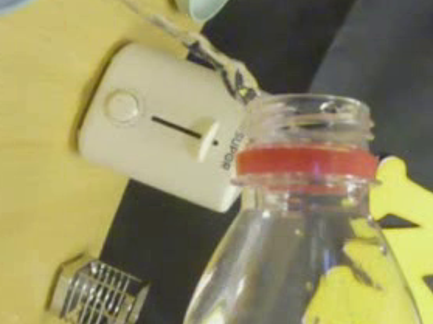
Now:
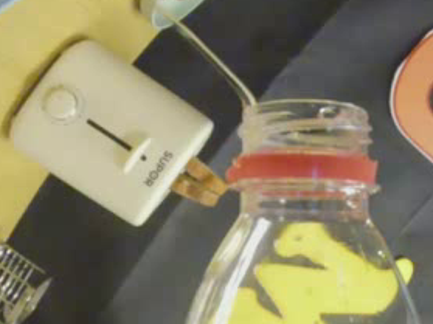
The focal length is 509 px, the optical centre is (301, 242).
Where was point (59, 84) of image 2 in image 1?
[116, 88]
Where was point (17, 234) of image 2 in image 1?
[109, 248]
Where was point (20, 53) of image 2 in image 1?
[71, 65]
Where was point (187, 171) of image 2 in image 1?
hidden
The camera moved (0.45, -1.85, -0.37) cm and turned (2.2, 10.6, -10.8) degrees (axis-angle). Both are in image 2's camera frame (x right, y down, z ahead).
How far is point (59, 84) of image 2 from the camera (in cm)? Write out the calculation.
Match in image 1: (116, 88)
Lens distortion: too large to triangulate
Depth by eye ≈ 37.9 cm
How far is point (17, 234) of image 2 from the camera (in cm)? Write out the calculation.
Match in image 1: (109, 248)
Lens distortion: too large to triangulate
Depth by eye ≈ 72.0 cm
